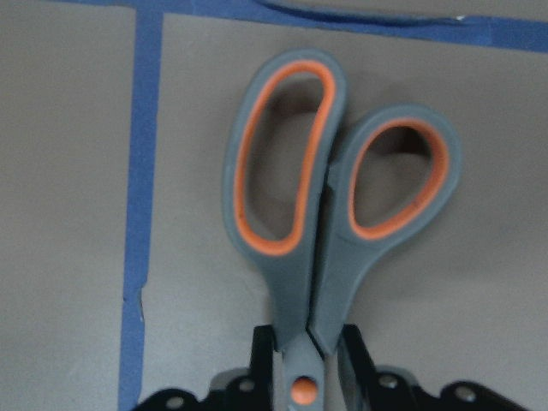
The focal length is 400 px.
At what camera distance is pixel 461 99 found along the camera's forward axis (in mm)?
141

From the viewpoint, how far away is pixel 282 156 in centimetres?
14.7

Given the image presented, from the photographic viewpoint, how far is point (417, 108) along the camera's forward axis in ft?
0.443

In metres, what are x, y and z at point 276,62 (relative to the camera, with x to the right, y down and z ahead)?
(0.001, -0.050, 0.137)

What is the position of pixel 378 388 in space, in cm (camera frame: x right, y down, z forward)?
(2.9, 5.0, 11.0)

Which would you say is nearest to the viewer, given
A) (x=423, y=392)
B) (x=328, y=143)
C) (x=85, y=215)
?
(x=423, y=392)

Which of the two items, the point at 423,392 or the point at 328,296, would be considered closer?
the point at 423,392

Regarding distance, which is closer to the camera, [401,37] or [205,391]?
[401,37]

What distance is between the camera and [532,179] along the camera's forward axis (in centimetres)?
14.5

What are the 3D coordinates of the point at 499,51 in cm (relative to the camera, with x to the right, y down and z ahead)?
(7.8, -5.4, 13.8)

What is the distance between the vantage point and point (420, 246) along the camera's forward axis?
0.152m

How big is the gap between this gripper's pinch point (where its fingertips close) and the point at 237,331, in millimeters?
28

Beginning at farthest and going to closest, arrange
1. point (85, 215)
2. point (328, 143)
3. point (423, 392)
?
point (85, 215) → point (328, 143) → point (423, 392)

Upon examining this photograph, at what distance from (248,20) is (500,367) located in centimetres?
16.5

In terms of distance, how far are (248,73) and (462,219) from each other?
9.6 cm

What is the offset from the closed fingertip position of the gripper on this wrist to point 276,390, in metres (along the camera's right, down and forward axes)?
(-0.011, 0.017, 0.002)

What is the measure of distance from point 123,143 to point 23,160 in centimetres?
4.1

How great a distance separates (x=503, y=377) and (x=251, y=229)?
0.388 feet

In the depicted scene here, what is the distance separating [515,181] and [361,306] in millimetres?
73

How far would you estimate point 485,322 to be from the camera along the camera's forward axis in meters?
0.156

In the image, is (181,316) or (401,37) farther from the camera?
(181,316)

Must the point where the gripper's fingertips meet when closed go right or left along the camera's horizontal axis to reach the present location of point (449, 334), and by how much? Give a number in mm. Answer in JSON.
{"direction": "right", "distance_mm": 57}

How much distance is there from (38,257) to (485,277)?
0.178 m

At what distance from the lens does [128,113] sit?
0.149 meters

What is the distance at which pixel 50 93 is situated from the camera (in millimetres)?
149

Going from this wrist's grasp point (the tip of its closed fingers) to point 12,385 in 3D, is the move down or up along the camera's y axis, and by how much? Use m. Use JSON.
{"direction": "down", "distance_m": 0.021}

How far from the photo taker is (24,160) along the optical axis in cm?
15.4
